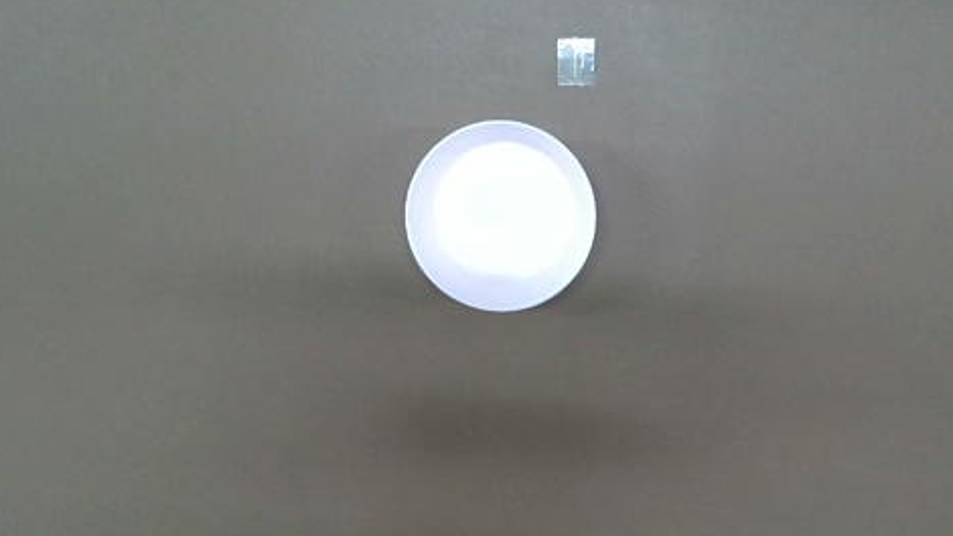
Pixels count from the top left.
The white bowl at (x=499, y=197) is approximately 12.4 centimetres in width.
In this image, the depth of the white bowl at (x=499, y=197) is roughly 52.5 centimetres.
